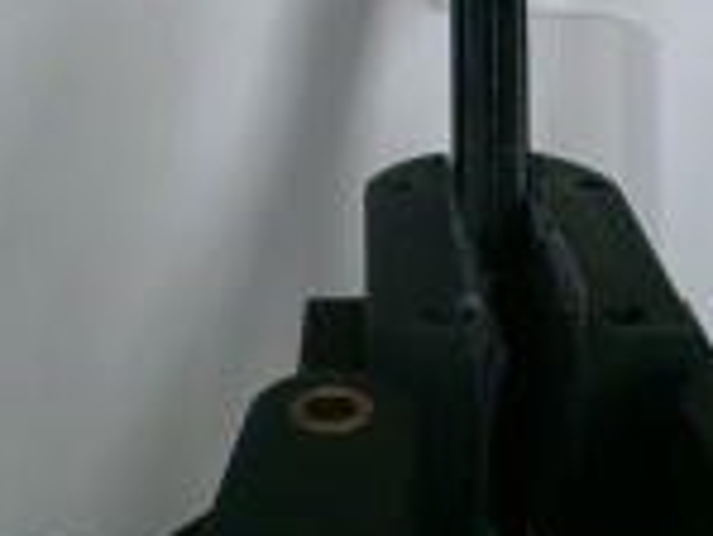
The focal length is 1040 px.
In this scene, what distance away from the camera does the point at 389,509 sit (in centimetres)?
6.4

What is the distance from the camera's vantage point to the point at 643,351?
7.8 centimetres

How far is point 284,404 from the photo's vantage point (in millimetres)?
75

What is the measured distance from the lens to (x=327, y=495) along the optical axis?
0.066 metres

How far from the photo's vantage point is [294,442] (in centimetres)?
7.1

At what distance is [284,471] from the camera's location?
0.068 metres

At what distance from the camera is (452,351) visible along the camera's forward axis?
7.9 cm
